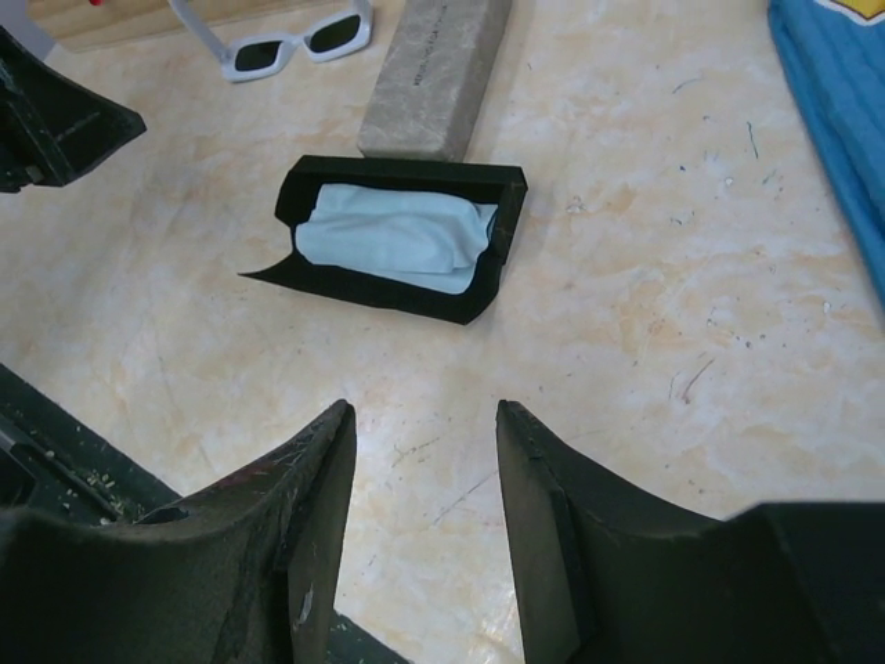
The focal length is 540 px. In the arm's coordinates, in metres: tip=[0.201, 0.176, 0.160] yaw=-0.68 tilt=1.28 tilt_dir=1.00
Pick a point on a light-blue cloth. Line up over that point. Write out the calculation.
Light-blue cloth: at (419, 238)
Where the gripper would land: (532, 479)
Error right in the picture ≈ -0.057 m
Error up in the picture ≈ 0.145 m
Picture right, in the arm's axes = (cos(yaw), sin(yaw)) = (cos(-0.68), sin(-0.68)) = (0.778, -0.629)
Picture up, in the arm's axes = (-sin(yaw), cos(yaw)) = (0.629, 0.778)
Move = error right × picture right + error up × picture up = -0.057 × (0.778, -0.629) + 0.145 × (0.629, 0.778) = (0.047, 0.149) m
New position = tip + move = (0.201, 0.176) + (0.047, 0.149) = (0.248, 0.325) m
Distance to move = √(0.047² + 0.149²) = 0.156 m
Lined up to begin with (within 0.02 m)? 0.156 ≥ 0.02, so no
